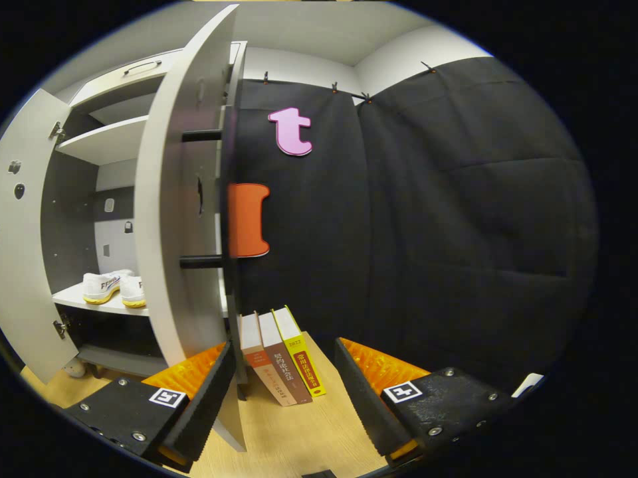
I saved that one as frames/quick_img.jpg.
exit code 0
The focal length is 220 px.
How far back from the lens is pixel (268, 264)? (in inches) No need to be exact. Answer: 30 inches
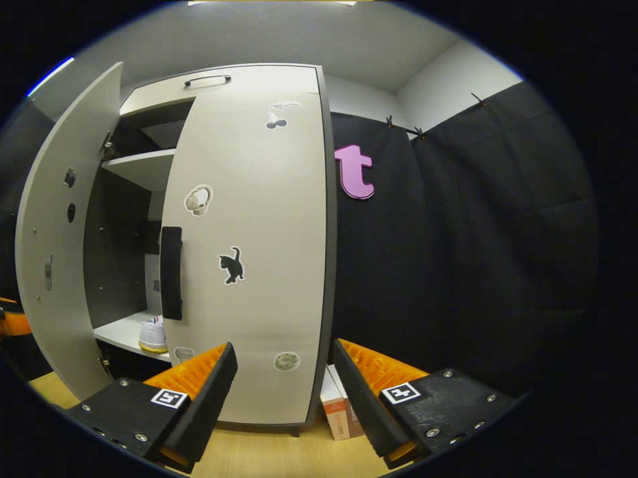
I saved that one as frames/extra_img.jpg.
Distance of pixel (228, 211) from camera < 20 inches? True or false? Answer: true
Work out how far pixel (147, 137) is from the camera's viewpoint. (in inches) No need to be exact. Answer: 18 inches
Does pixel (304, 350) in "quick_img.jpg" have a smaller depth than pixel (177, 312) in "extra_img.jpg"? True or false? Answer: false
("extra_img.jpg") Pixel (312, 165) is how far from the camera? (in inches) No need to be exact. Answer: 13 inches
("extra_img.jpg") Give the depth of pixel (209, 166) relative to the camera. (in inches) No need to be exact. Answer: 11 inches
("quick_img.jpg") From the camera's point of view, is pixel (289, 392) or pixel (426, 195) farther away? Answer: pixel (426, 195)
